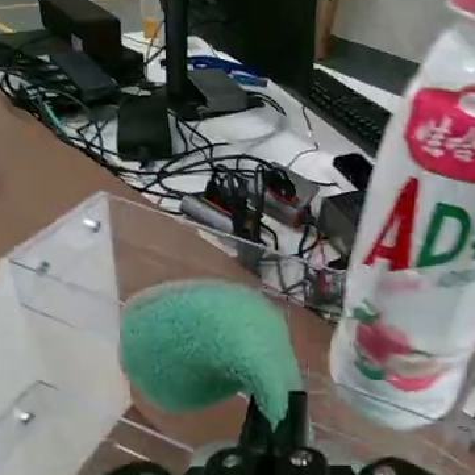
Input: Give me the width of the cloth, please.
A. 33 mm
B. 53 mm
Output: B
